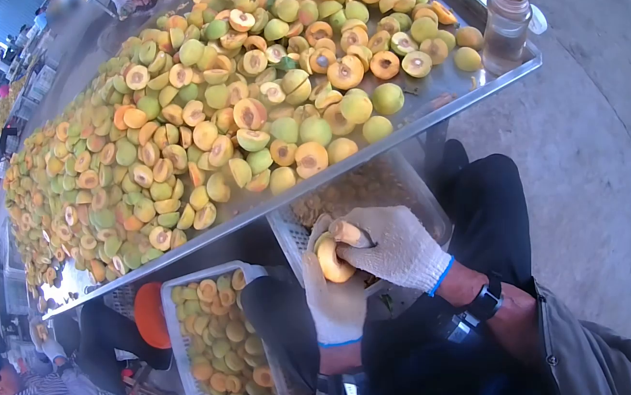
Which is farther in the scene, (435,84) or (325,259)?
(435,84)

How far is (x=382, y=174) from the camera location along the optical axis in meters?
0.911

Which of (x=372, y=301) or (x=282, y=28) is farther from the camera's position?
(x=372, y=301)

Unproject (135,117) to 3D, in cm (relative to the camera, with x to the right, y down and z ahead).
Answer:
(-44.0, -18.7, 60.9)

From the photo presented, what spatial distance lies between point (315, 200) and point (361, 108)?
0.488m

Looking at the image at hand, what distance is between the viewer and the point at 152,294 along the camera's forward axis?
0.951m

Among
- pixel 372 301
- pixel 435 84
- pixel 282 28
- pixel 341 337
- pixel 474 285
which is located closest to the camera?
pixel 474 285

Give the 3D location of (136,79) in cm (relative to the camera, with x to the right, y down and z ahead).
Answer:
(-45.5, -29.1, 60.9)

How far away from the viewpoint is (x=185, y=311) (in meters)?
0.843

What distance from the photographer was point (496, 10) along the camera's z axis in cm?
36.3

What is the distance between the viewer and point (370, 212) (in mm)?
346

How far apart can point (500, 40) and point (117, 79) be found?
0.913m

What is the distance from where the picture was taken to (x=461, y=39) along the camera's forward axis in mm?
530

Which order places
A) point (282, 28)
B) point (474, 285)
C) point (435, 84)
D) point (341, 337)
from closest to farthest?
point (474, 285), point (341, 337), point (435, 84), point (282, 28)

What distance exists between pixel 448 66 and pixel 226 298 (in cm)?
82.3

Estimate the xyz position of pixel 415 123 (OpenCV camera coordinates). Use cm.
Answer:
(17.9, -13.1, 50.0)

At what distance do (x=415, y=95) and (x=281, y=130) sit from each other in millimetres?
288

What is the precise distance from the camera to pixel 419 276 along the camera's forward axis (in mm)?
321

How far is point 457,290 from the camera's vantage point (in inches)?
12.20

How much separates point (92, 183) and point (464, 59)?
100.7cm

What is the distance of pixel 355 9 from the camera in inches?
24.34

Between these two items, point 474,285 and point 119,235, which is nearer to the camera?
point 474,285

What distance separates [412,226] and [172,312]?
0.826 m
